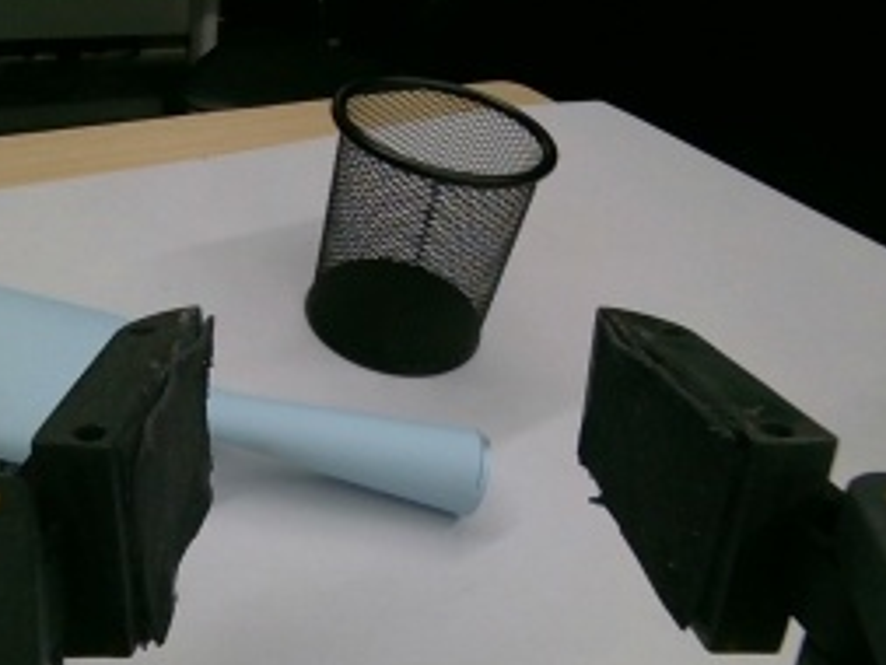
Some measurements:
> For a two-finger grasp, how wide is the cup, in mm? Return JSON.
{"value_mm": 74}
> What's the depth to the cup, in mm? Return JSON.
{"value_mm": 295}
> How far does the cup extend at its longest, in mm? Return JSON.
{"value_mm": 127}
